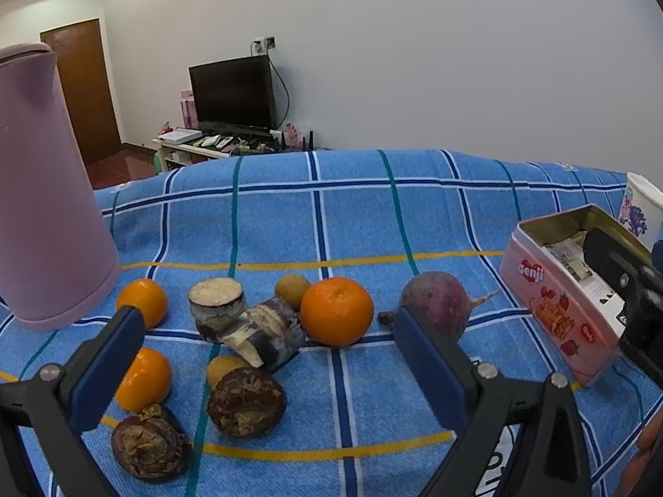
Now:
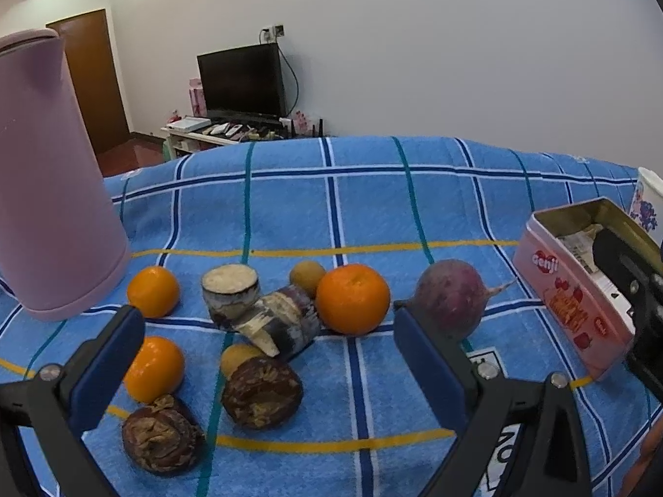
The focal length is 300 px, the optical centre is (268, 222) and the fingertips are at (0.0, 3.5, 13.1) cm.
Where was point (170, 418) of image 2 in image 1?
[158, 426]
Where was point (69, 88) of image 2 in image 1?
[61, 101]
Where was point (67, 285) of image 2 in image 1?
[59, 295]
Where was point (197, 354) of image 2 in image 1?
[185, 365]
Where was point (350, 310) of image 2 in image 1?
[333, 322]
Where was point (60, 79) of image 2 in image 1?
[52, 93]
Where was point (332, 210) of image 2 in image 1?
[318, 223]
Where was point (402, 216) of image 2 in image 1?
[387, 229]
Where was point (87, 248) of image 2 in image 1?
[78, 260]
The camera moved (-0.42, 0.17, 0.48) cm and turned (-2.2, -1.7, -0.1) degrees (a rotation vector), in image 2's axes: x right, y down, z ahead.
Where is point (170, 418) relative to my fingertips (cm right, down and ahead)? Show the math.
Same point in image 1: (158, 426)
Lens distortion: too large to triangulate
Depth by eye ≈ 11.8 cm
Right of the camera ≈ -4.8 cm
Down from the camera ≈ 9.6 cm
Offset = (right, down, depth) - fingertips = (-4.8, 9.6, 11.8) - (0.0, 3.5, 13.1) = (-4.8, 6.1, -1.3) cm
Would closing now pinch that exact spot? no
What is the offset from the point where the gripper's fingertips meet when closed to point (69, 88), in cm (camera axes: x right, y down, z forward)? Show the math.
Same point in image 1: (61, 101)
Lens distortion: too large to triangulate
Depth by eye ≈ 18.7 cm
Right of the camera ≈ -16.3 cm
Down from the camera ≈ -11.0 cm
Offset = (right, down, depth) - fingertips = (-16.3, -11.0, 18.7) - (0.0, 3.5, 13.1) = (-16.3, -14.5, 5.6) cm
Would closing now pinch that exact spot? no
